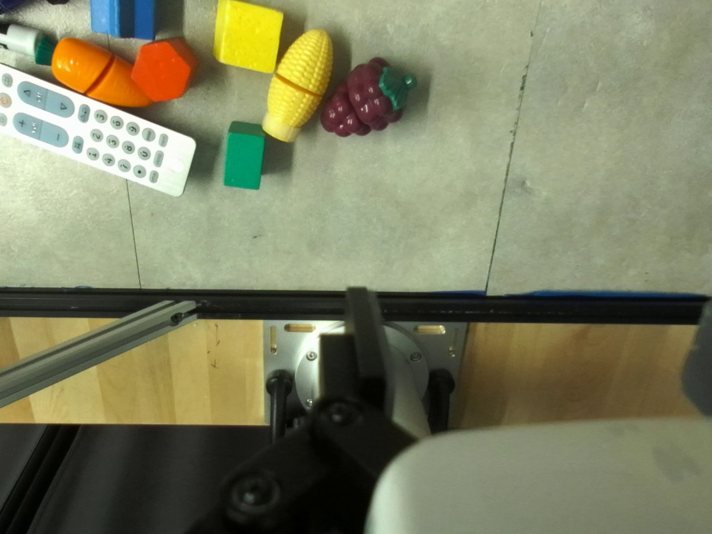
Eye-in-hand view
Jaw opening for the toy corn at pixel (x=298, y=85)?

3.5 cm

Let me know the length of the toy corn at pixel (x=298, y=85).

I'd put the toy corn at pixel (x=298, y=85) at 7.8 cm.

